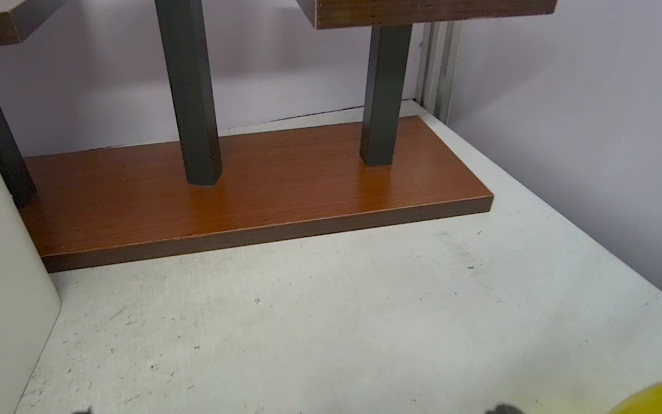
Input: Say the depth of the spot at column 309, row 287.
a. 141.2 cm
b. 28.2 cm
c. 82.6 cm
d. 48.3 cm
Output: b
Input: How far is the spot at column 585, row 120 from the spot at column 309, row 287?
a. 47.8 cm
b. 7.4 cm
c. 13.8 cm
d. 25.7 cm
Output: d
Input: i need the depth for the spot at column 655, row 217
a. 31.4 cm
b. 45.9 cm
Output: a
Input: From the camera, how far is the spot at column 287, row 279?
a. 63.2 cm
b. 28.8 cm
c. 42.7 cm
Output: b
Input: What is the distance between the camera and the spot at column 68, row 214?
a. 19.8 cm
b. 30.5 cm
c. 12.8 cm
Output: b
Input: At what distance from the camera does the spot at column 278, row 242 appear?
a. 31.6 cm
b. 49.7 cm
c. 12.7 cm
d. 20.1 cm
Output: a
